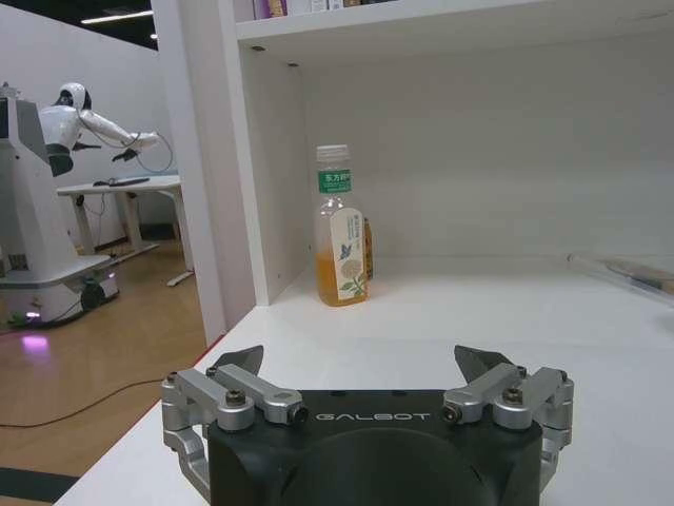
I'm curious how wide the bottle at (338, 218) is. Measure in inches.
2.5 inches
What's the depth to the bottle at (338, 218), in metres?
0.511 metres
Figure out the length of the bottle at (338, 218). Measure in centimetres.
20.1 centimetres
